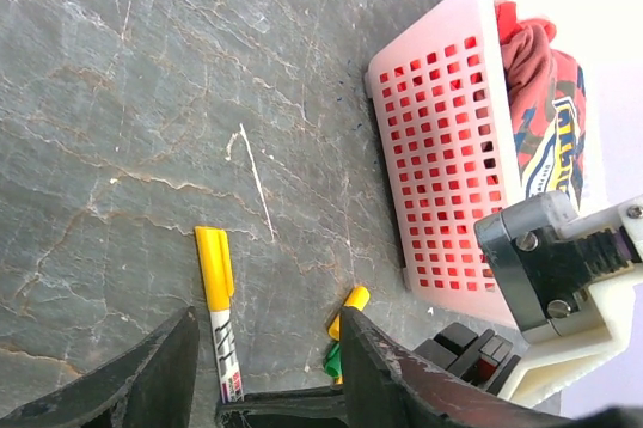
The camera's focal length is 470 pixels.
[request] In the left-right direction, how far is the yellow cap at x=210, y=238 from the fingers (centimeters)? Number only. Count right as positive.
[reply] -2.8
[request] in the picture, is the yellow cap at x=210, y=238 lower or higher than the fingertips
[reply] higher
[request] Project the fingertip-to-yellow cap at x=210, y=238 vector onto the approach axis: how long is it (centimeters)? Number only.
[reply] 7.3
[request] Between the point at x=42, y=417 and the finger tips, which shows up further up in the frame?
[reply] the finger tips
